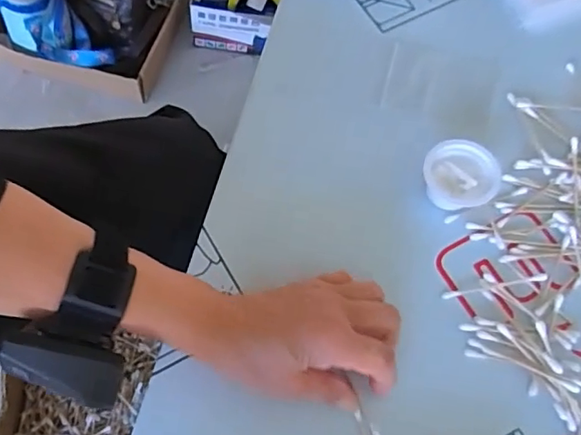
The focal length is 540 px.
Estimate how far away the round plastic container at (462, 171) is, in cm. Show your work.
Opposite edges: (422, 174), (501, 174)
Physical size ≈ 6.0 cm
Size in pixels = 501 - 422 = 79 px
Distance from the camera = focal length * physical size / size in pixels = 540 * 6.0 / 79 = 41.0 cm
